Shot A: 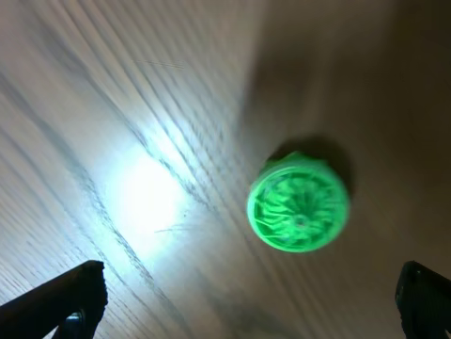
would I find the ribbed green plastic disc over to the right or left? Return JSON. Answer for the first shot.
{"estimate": "right"}
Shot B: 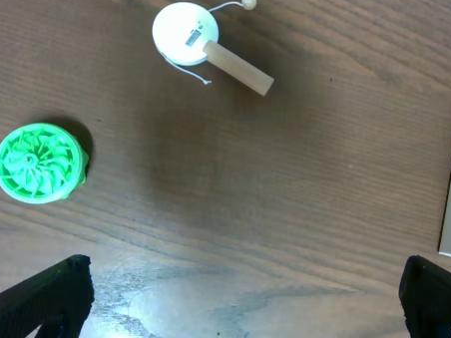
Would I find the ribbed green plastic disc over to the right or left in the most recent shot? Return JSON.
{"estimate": "left"}
